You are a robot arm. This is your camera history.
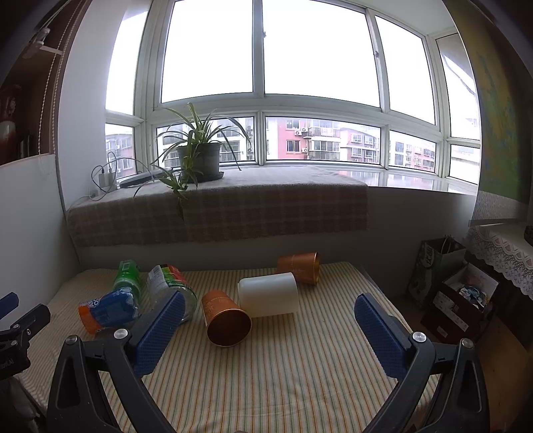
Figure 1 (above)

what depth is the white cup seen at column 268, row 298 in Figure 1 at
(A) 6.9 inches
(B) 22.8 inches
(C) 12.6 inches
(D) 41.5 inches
C

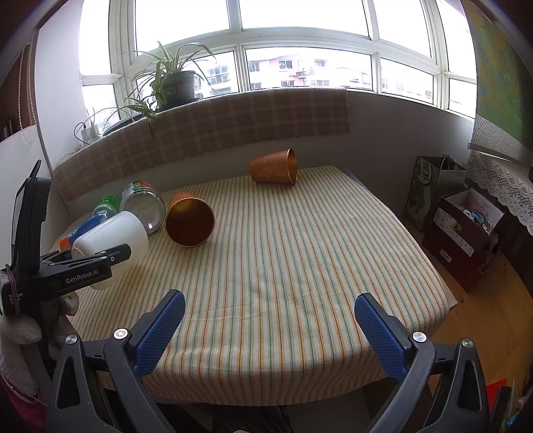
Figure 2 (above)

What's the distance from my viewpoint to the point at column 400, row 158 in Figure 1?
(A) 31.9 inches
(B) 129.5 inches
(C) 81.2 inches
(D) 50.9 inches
D

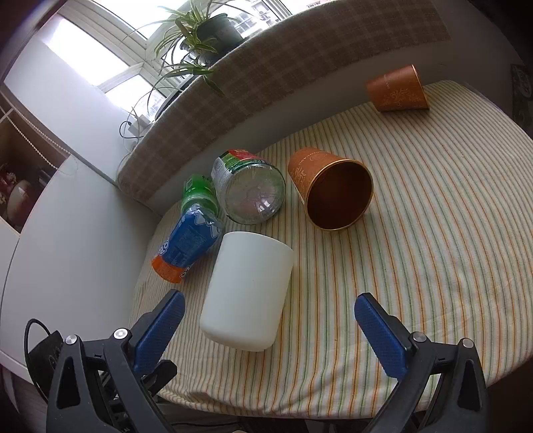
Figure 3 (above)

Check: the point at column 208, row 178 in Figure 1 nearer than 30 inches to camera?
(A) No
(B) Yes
B

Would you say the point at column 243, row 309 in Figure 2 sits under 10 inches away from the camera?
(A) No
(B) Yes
B

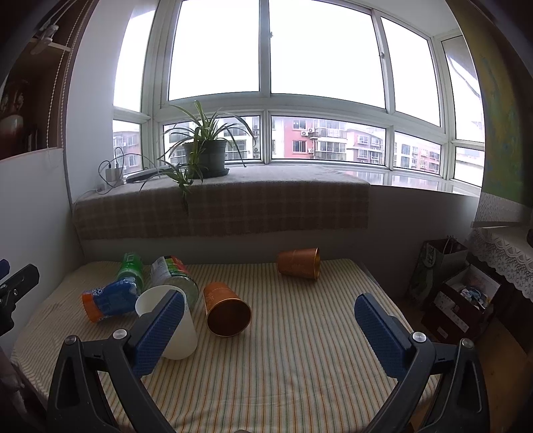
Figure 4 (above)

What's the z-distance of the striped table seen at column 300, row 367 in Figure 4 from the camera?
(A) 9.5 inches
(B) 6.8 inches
A

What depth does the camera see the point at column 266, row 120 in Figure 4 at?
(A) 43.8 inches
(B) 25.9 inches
A

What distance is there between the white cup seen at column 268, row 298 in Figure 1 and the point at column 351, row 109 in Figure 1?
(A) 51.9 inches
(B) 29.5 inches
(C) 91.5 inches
A

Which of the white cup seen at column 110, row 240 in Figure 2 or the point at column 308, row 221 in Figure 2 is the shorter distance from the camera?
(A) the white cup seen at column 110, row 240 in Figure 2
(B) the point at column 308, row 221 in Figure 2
A

